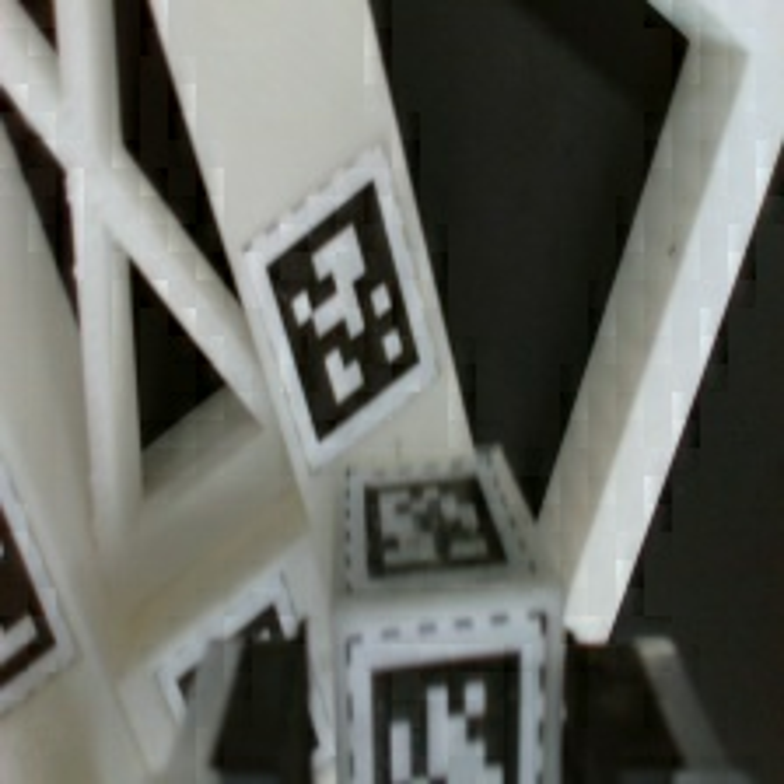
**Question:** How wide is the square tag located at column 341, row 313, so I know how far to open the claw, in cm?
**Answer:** Probably around 2.6 cm.

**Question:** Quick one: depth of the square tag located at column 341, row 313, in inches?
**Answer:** Approximately 3.7 in.

